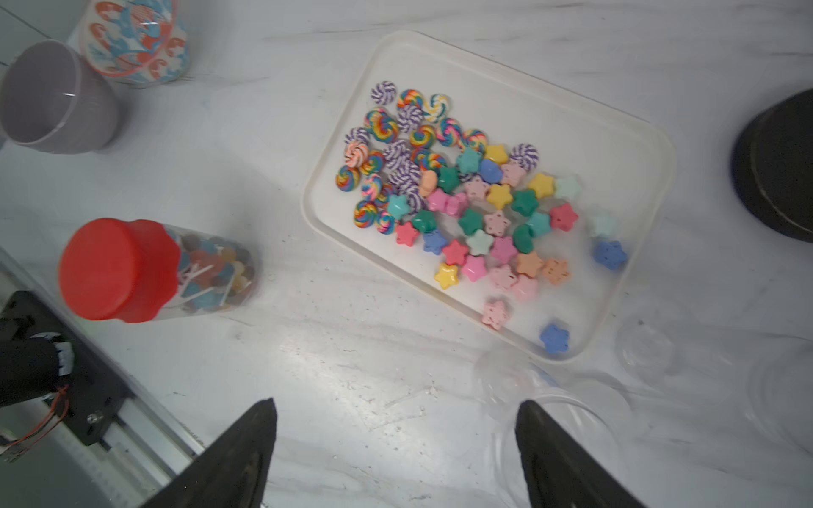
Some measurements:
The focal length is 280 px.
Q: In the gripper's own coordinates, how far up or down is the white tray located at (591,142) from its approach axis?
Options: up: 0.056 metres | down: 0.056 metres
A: up: 0.056 metres
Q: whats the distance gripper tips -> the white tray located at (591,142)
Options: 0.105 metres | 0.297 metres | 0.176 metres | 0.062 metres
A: 0.297 metres
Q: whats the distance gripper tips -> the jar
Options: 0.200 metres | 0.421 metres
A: 0.200 metres
